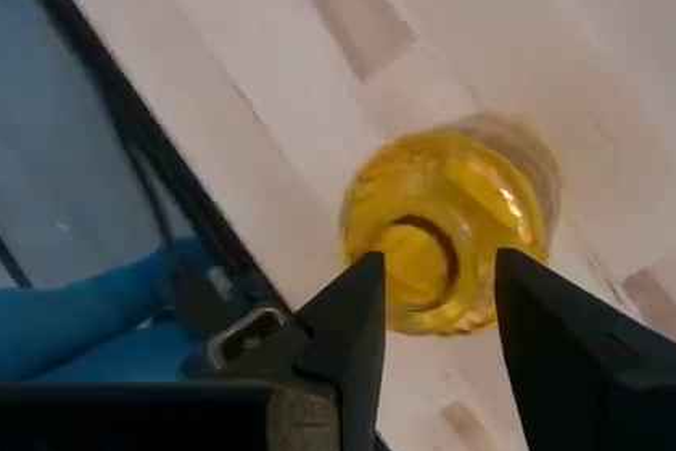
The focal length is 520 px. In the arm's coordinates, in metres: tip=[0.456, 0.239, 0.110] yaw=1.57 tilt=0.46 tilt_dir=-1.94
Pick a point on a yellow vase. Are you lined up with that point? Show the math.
Yellow vase: pixel (454, 190)
Going straight down, the gripper lands at: (459, 253)
Error right in the picture ≈ -0.003 m
Error up in the picture ≈ 0.013 m
Picture right, in the arm's axes = (cos(yaw), sin(yaw)) = (cos(1.57), sin(1.57)) = (0.001, 1.000)
Picture up, in the arm's axes = (-sin(yaw), cos(yaw)) = (-1.000, 0.001)
Move = error right × picture right + error up × picture up = -0.003 × (0.001, 1.000) + 0.013 × (-1.000, 0.001) = (-0.013, -0.003) m
New position = tip + move = (0.456, 0.239) + (-0.013, -0.003) = (0.443, 0.236) m
Distance to move = √((-0.013)² + (-0.003)²) = 0.013 m
Lined up (within 0.02 m)? 0.013 < 0.02, so yes
